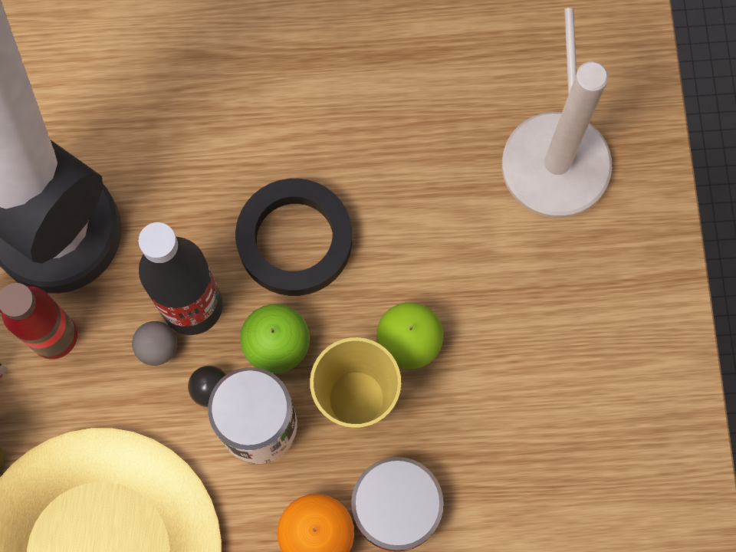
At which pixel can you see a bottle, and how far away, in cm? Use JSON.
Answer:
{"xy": [37, 320], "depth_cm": 121.4}

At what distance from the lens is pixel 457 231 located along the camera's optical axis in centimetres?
135.9

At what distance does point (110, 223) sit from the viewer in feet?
4.34

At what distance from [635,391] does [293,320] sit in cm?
33.7

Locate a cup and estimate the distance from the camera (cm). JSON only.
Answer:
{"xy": [355, 382], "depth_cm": 131.6}

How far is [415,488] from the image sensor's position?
126.0 centimetres

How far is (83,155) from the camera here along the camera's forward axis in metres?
1.38

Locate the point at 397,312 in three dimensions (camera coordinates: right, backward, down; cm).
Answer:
(2.8, -128.4, 3.4)

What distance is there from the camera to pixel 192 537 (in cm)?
127.3

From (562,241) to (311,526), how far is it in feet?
1.25

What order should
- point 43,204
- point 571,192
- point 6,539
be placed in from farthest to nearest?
point 571,192 → point 6,539 → point 43,204

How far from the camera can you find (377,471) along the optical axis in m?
1.26

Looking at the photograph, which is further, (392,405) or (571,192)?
(571,192)

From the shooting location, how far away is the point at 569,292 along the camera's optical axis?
134.3 centimetres

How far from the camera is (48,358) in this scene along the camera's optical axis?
4.339 ft

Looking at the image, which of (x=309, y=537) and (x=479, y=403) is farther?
(x=479, y=403)

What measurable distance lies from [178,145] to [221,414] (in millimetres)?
317

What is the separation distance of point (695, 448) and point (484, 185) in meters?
0.33

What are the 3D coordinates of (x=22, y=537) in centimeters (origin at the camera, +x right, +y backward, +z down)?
(-32.3, -127.8, 24.4)
